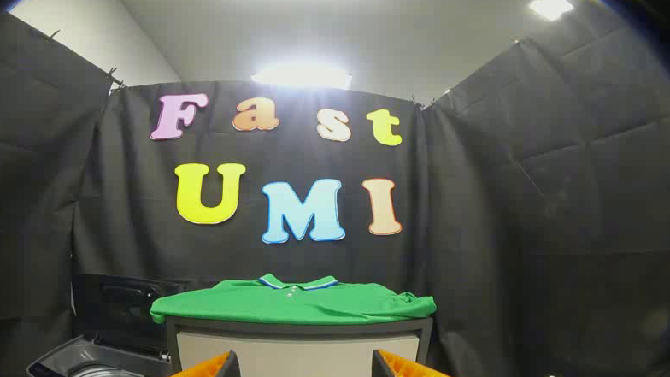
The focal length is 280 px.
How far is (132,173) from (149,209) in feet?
0.721

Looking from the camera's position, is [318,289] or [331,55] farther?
[331,55]

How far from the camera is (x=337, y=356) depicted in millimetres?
301

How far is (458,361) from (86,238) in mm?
1659

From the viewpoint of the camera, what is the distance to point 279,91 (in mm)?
1379

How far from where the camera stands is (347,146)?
4.318 ft

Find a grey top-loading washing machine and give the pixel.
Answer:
[99, 373]

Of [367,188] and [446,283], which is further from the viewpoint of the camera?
[367,188]

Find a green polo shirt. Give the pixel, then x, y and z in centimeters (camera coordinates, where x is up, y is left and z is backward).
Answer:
(293, 302), at (-20.0, 6.3, -38.7)

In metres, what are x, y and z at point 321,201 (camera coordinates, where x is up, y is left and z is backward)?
(-0.063, 0.057, -1.203)

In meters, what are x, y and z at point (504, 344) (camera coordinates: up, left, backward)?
(-0.562, -0.604, -0.650)

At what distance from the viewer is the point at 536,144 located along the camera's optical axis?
2.416 feet

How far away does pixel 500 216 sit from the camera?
86.0cm

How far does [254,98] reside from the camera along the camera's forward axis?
1335 mm

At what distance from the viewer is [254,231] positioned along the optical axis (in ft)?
3.693

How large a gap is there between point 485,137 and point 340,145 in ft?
2.199

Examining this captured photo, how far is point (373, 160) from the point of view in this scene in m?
1.305

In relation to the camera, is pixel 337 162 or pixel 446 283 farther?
pixel 337 162

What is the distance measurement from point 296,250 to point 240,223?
277 mm
